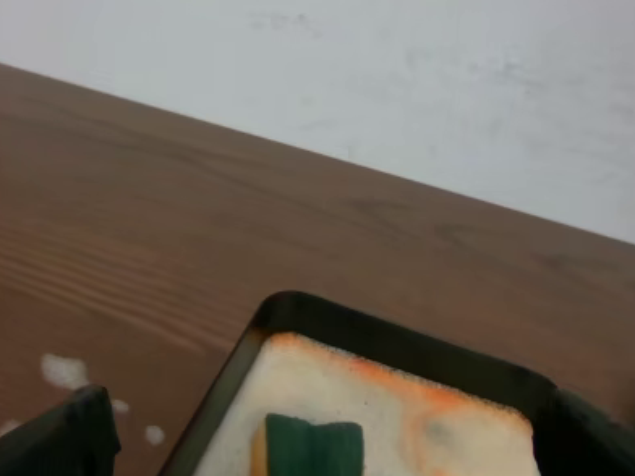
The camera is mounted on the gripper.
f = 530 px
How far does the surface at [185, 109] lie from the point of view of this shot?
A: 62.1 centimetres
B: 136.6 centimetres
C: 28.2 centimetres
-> A
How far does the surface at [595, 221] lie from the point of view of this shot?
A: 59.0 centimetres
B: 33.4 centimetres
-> A
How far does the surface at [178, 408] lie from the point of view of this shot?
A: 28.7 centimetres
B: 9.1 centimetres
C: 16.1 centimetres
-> A
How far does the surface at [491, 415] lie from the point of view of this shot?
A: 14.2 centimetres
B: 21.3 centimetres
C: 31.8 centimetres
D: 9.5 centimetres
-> C
